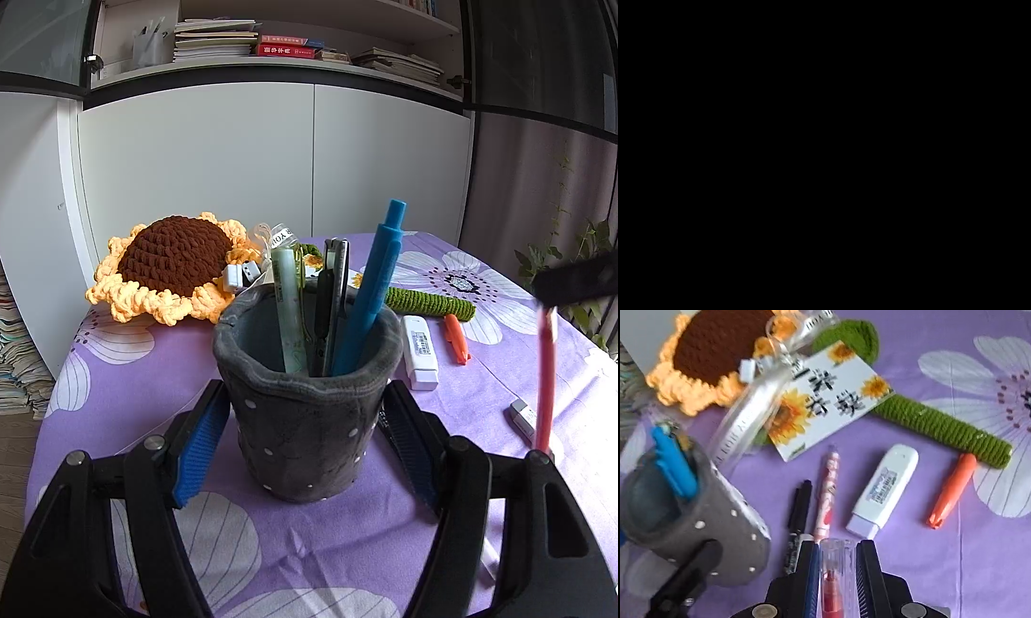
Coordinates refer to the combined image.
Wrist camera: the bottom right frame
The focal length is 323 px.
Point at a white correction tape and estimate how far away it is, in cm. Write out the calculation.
Pixel: (883, 493)
Opposite edges: (868, 483), (899, 500)
Size in pixels = √((899 - 868)² + (500 - 483)²) = 35 px
True size ≈ 2.5 cm
Distance = focal length × true size / size in pixels = 323 × 2.5 / 35 = 23.1 cm
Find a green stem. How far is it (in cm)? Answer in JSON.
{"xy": [939, 423], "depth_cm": 24.8}
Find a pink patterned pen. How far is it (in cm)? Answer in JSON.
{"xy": [827, 496], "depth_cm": 24.5}
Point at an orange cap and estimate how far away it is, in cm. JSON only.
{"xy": [952, 491], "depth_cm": 22.4}
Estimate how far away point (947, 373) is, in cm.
30.7
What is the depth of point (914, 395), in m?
0.30
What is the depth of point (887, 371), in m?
0.32
